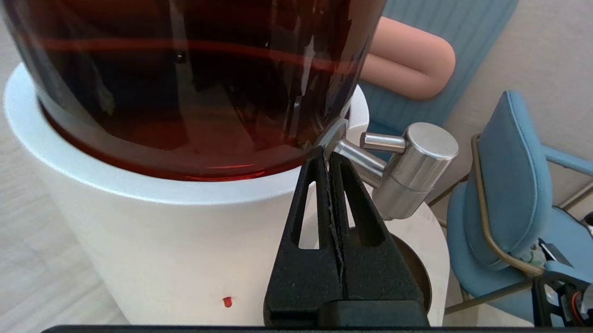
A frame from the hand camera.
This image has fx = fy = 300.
Prompt: Give the depth of the spot at (542, 213) relative to the camera. (Unit: cm) Return JSON.
Response: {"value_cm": 59.9}

Prompt: Give the depth of the spot at (154, 170) relative to the camera. (Unit: cm) Return JSON.
Response: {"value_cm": 13.5}

Prompt: Give the depth of the spot at (574, 98) relative to the camera. (Unit: cm) Return JSON.
Response: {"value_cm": 92.9}

Prompt: Give the depth of the spot at (550, 152) relative to the camera. (Unit: cm) Return JSON.
Response: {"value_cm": 101.4}

Prompt: Give the depth of the spot at (452, 196) relative to the camera. (Unit: cm) Return JSON.
Response: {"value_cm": 110.5}

Prompt: Give the depth of the spot at (66, 251) relative to the camera. (Unit: cm) Return JSON.
Response: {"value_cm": 34.2}

Prompt: From the camera, how far is the spot at (254, 222) (cm)? Return JSON.
Response: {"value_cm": 14.8}

Prompt: Give an estimate of the distance between the spot at (542, 213) and the spot at (550, 152). (Unit: cm) Return JSON.
Response: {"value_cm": 57.2}

